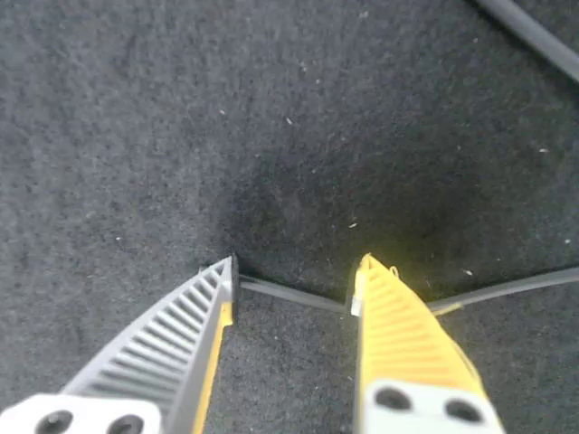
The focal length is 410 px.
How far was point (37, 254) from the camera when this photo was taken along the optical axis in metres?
0.133

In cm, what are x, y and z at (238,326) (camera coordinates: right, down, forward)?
(-1.4, 4.0, 14.3)

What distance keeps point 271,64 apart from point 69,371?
0.130m

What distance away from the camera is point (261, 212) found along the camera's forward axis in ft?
0.413

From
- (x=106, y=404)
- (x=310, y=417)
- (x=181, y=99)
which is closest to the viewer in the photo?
(x=106, y=404)

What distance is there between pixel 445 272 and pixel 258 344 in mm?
68

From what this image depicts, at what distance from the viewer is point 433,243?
0.129 metres

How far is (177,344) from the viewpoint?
0.284ft

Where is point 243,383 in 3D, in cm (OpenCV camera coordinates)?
(-1.3, 6.4, 15.3)

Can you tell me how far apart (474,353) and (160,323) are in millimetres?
112

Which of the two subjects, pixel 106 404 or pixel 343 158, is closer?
pixel 106 404

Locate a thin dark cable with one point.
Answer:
(290,296)

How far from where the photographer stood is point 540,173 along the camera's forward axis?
0.393ft

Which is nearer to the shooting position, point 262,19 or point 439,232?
point 262,19

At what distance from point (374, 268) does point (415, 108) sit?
1.79 inches

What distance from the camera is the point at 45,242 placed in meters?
0.131

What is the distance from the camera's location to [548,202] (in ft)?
0.405

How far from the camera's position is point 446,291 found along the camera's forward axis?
136mm
